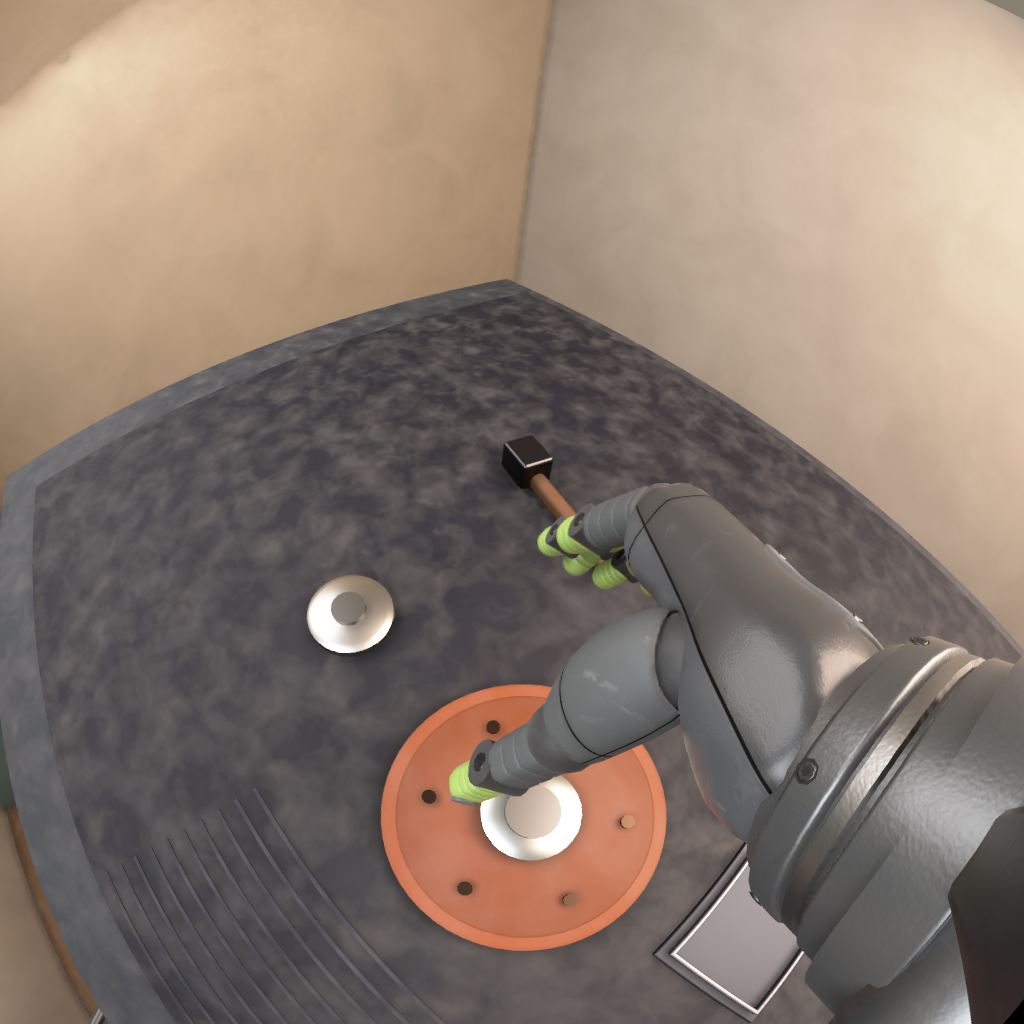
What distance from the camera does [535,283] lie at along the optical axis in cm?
251.9

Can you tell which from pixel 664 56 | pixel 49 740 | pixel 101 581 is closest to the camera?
pixel 49 740

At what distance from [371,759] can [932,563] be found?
3.013 feet

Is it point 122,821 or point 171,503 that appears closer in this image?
point 122,821

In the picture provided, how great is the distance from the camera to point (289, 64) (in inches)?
39.54

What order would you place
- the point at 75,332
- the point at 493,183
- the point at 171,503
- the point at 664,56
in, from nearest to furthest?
the point at 171,503 < the point at 75,332 < the point at 664,56 < the point at 493,183

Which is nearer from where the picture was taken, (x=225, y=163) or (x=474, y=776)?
(x=474, y=776)

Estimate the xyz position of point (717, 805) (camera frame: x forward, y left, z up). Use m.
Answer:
(0.067, -0.038, -0.054)

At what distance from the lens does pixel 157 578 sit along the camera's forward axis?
16.94 inches

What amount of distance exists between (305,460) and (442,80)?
2.065 metres

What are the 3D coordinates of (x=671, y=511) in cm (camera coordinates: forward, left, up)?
(11.8, -4.2, 0.0)

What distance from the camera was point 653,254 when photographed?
6.165 feet

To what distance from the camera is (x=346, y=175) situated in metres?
1.525

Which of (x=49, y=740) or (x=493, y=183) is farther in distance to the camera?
(x=493, y=183)

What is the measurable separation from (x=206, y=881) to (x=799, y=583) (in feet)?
1.519

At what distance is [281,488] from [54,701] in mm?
403

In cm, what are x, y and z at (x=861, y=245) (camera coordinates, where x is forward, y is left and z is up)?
(116.4, -129.7, 98.9)

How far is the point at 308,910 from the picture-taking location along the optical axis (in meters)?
0.246

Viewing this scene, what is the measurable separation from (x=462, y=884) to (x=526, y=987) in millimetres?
112

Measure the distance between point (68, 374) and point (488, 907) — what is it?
2.131 m

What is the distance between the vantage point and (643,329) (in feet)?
7.030

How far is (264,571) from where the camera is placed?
1.515 feet

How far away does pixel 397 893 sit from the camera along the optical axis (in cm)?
27.2
